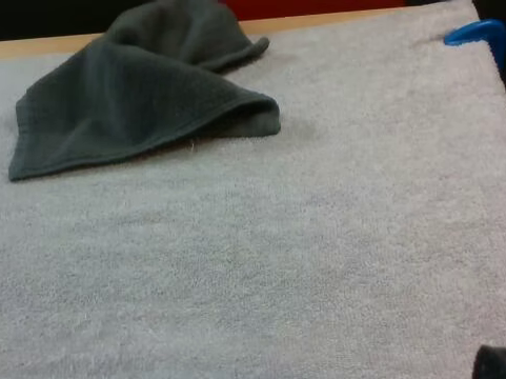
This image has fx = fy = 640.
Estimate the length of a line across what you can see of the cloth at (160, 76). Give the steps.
Real span ≈ 21.9 cm
Opposite edges: (18, 102), (245, 61)
Apparent span = sqrt((245 - 18)^2 + (102 - 61)^2) = 231 px
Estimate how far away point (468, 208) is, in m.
0.442
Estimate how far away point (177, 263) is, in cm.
45.0
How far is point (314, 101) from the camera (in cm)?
56.1
